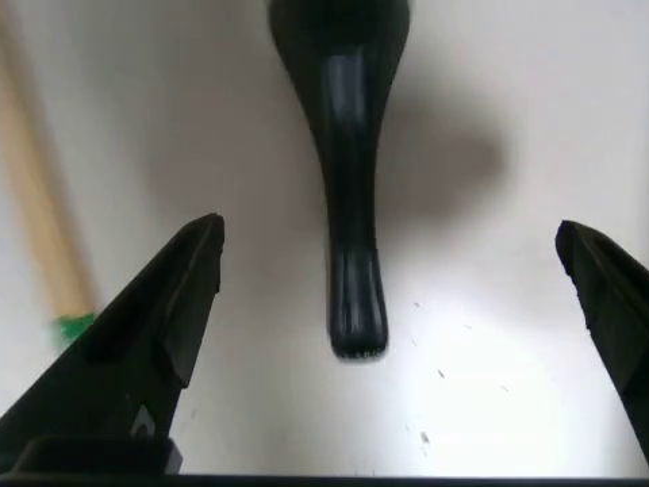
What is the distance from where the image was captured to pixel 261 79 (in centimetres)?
16.1

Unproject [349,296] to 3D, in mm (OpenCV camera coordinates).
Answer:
(10, 20, 165)

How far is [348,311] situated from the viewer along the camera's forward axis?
0.167 m

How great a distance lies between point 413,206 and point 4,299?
0.159 metres

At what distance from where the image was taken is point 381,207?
0.171 meters

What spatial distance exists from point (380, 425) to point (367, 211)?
0.098 meters

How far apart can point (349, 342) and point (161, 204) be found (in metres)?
0.088

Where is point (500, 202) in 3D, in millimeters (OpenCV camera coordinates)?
(70, -16, 170)

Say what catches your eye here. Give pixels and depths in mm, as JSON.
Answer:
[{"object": "spoon", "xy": [352, 203], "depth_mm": 156}, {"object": "chopsticks", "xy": [25, 203], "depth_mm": 170}]

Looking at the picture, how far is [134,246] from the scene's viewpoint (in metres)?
0.175

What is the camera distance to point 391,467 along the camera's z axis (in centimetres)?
19.3

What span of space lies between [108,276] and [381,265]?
0.105 metres

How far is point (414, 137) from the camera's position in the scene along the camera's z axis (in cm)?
16.4

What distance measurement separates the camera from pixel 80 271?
17.3 centimetres

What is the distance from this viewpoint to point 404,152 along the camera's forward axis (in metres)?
0.166
